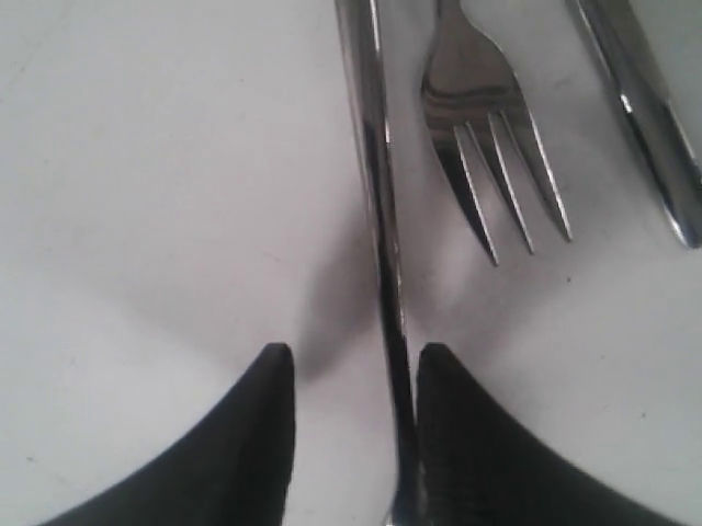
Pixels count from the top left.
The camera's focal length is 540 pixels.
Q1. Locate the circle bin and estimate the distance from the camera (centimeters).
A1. Circle bin not visible.

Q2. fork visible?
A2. Yes.

